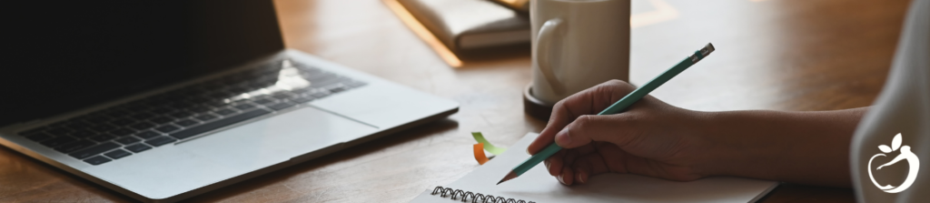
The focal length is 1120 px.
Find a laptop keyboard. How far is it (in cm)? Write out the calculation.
Location: (189, 113)
Endpoints: (22, 135), (361, 82)
Size in the image = sqrt((361 - 22)^2 + (135 - 82)^2) = 343 px
Actual size ≈ 26.1 cm
Depth = focal length * actual size / size in the image = 1120 * 26.1 / 343 = 85.2 cm
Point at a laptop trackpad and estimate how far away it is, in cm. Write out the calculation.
Location: (276, 138)
Endpoints: (176, 147), (375, 127)
Size in the image = sqrt((375 - 176)^2 + (147 - 127)^2) = 200 px
Actual size ≈ 13.9 cm
Depth = focal length * actual size / size in the image = 1120 * 13.9 / 200 = 77.8 cm
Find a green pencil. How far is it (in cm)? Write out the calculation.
Location: (617, 108)
Endpoints: (498, 183), (711, 46)
Size in the image = sqrt((711 - 498)^2 + (183 - 46)^2) = 253 px
Actual size ≈ 15.4 cm
Depth = focal length * actual size / size in the image = 1120 * 15.4 / 253 = 68.2 cm
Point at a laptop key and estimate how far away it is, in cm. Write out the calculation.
Location: (219, 124)
Endpoints: (171, 136), (271, 112)
Size in the image = sqrt((271 - 171)^2 + (136 - 112)^2) = 103 px
Actual size ≈ 7.4 cm
Depth = focal length * actual size / size in the image = 1120 * 7.4 / 103 = 80.5 cm
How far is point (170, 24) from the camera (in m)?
0.952
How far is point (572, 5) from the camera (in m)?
0.781
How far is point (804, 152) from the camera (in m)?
0.678
